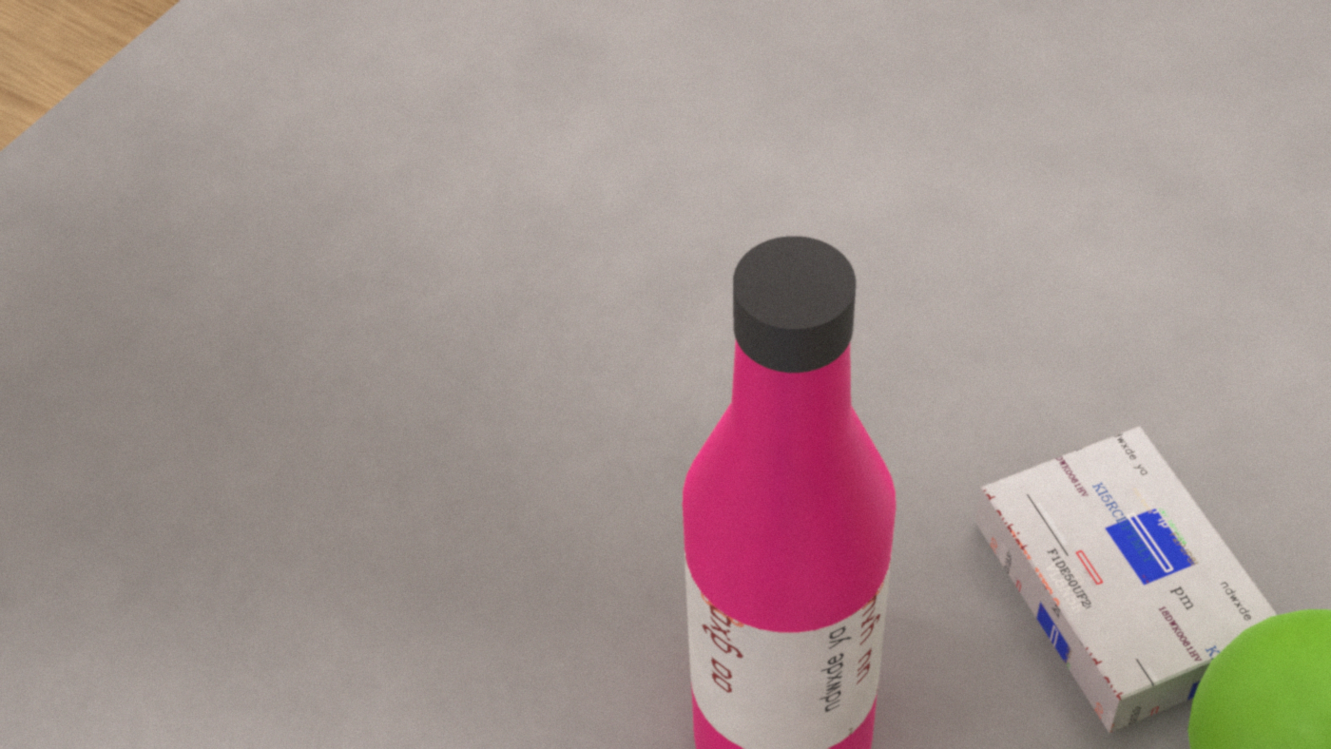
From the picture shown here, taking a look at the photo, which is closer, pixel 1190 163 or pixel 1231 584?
pixel 1231 584

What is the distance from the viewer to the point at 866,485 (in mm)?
526

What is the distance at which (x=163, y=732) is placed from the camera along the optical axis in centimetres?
66.5

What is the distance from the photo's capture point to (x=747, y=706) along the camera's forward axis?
1.928 ft

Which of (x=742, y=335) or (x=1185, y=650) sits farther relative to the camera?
(x=1185, y=650)

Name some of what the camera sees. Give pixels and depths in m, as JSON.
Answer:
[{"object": "bottle", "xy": [788, 521], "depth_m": 0.518}]

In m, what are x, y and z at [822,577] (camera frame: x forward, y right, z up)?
(0.530, 0.043, -0.055)

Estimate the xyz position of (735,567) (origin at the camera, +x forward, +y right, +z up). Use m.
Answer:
(0.532, 0.019, -0.053)

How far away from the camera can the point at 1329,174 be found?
80.6cm

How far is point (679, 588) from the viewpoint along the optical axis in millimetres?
693

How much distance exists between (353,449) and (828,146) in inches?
9.50

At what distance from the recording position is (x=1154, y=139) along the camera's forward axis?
2.696 feet

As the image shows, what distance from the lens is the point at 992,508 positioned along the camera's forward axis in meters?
0.685

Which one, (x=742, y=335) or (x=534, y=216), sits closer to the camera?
(x=742, y=335)

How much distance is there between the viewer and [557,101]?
0.849 meters

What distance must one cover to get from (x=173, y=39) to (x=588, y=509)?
0.325 meters

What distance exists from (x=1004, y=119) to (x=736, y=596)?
359 mm

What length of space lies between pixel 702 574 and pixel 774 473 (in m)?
0.052
